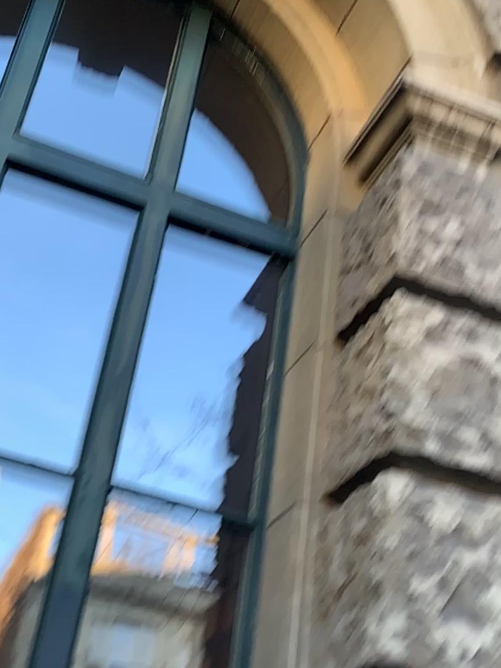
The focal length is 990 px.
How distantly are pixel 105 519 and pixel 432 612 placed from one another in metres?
0.94

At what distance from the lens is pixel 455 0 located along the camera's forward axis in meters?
3.36

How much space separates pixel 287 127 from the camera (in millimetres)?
3609

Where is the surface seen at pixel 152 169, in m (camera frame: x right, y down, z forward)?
(-0.33, -0.55, 3.33)

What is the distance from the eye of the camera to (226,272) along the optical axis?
3.36m

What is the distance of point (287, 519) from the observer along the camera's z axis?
2636mm

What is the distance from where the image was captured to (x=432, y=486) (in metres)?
2.37

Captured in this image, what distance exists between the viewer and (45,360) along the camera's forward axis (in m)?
2.88

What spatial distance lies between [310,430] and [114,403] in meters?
0.56

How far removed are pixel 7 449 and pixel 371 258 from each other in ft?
3.73

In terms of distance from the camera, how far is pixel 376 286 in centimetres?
275

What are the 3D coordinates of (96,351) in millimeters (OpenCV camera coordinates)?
(-464, 52, 2979)

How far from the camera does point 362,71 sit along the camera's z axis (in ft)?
11.1

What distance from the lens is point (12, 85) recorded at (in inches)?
129

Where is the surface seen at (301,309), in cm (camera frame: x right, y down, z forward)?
(16, -8, 312)
